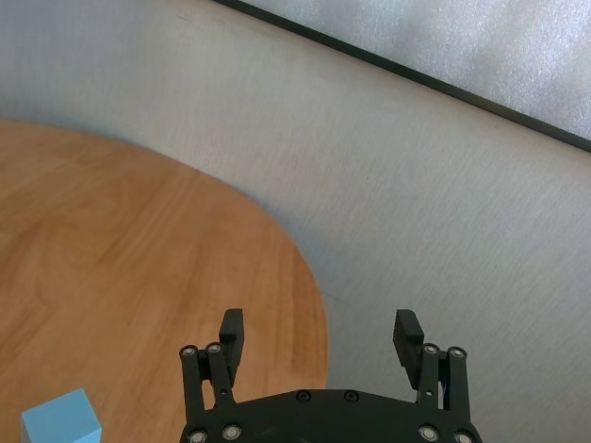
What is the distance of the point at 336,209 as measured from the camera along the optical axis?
22.09 inches

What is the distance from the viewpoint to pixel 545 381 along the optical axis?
582 mm

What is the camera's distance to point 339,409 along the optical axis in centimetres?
10.2

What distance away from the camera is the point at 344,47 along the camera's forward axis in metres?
0.45

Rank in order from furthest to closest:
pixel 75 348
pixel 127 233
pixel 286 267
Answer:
pixel 286 267
pixel 127 233
pixel 75 348

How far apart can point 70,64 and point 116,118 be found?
0.11m

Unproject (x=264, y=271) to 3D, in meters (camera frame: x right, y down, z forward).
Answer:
(-0.035, 0.057, 0.422)

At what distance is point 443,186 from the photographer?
1.665 ft

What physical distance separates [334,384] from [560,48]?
613 millimetres

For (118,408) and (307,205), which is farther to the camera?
(307,205)

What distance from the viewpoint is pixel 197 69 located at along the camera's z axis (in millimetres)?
533

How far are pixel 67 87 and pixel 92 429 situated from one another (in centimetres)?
58.0

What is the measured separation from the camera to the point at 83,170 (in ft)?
1.57

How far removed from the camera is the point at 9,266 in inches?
12.26

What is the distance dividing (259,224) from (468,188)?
28.7cm

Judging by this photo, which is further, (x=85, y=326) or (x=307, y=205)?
(x=307, y=205)

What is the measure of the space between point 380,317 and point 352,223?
6.73 inches

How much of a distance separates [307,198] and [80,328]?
35.7cm

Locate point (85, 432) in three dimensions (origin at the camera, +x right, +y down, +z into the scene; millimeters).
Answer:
(-113, 114, 198)

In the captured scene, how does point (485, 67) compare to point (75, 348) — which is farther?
point (485, 67)

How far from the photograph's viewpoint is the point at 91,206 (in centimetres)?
42.0

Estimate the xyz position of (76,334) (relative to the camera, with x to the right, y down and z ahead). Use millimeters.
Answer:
(-166, 85, 279)

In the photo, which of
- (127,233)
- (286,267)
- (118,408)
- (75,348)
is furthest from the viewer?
(286,267)
